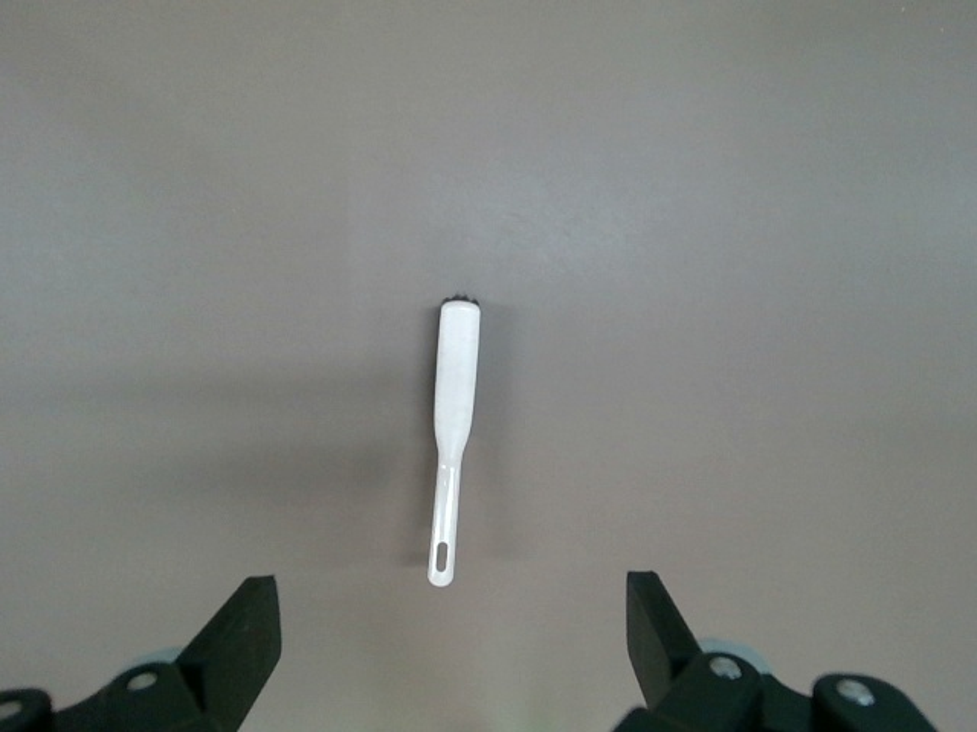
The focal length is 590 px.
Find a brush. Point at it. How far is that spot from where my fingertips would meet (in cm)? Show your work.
Where the fingertips would meet: at (453, 583), depth ≈ 16.4 cm
Brush: at (457, 383), depth ≈ 58.0 cm
Ahead = object depth − fingertip depth = 58.0 − 16.4 = 41.6 cm
Right of the fingertips ≈ -2.4 cm
Down from the fingertips ≈ -4.5 cm
Straight-line distance = √(ahead² + right² + down²) = √(41.6² + (-2.4)² + (-4.5)²) = 41.9 cm
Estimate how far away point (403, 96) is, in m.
0.581
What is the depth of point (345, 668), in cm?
66.6
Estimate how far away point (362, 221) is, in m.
0.596
